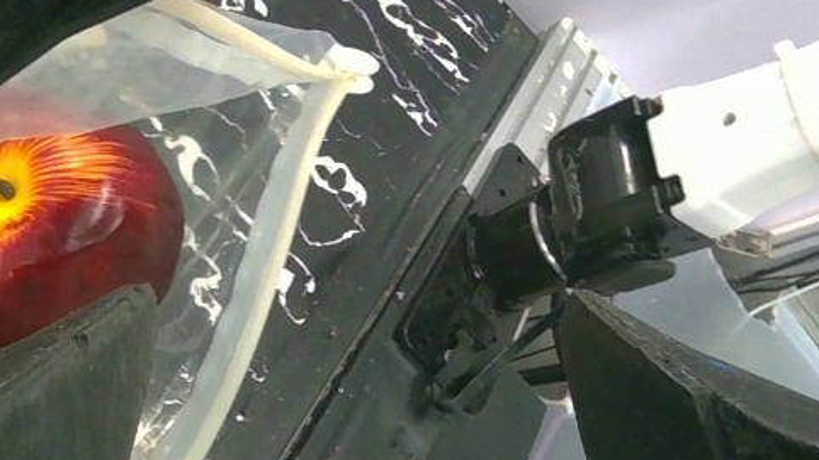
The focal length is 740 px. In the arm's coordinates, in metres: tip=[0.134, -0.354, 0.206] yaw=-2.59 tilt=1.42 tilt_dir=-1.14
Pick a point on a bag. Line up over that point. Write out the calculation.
Bag: pixel (228, 84)
Where the gripper would land: (59, 451)
Error right in the image: about -0.020 m (as if seen from straight overhead; perspective puts the point's pixel right of the landing spot)
Error up in the image: about 0.066 m
Image right, in the arm's axes = (cos(yaw), sin(yaw)) = (cos(-2.59), sin(-2.59)) = (-0.852, -0.524)
Image up, in the arm's axes = (-sin(yaw), cos(yaw)) = (0.524, -0.852)
Move = error right * image right + error up * image up = -0.020 * (-0.852, -0.524) + 0.066 * (0.524, -0.852) = (0.052, -0.046) m
Goal = tip + move = (0.134, -0.354) + (0.052, -0.046) = (0.186, -0.400) m
Length of the move = sqrt(0.052^2 + (-0.046)^2) = 0.069 m
Lined up already (within 0.02 m)? 0.069 >= 0.02, so no
